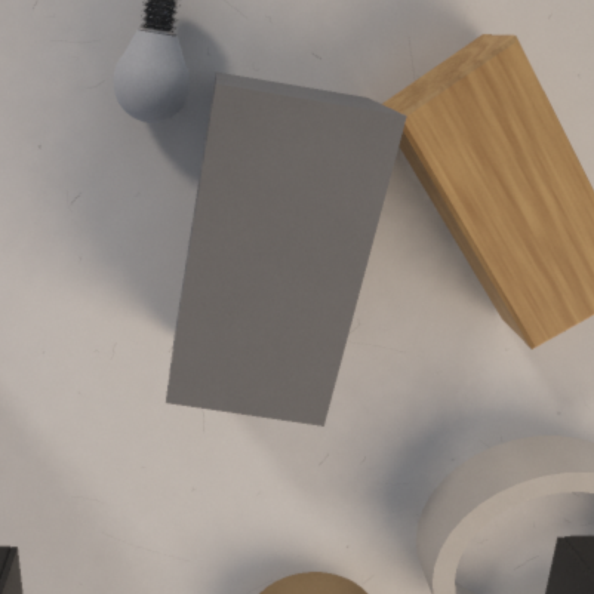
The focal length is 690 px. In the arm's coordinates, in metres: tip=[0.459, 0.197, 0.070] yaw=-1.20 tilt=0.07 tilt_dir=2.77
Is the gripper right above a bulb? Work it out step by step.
Bulb: at (153, 62)
Where the gripper would land: (257, 345)
Offset right in the image ≈ -0.031 m
Offset up in the image ≈ 0.075 m
Image right, in the arm's axes = (cos(yaw), sin(yaw)) = (cos(-1.20), sin(-1.20)) = (0.362, -0.932)
Image up, in the arm's axes = (-sin(yaw), cos(yaw)) = (0.932, 0.362)
Move = offset right × image right + offset up × image up = -0.031 × (0.362, -0.932) + 0.075 × (0.932, 0.362) = (0.059, 0.056) m
Goal = tip + move = (0.459, 0.197) + (0.059, 0.056) = (0.518, 0.253) m
Length of the move = √(0.059² + 0.056²) = 0.081 m
Lined up (within 0.02 m)? 0.081 ≥ 0.02, so no
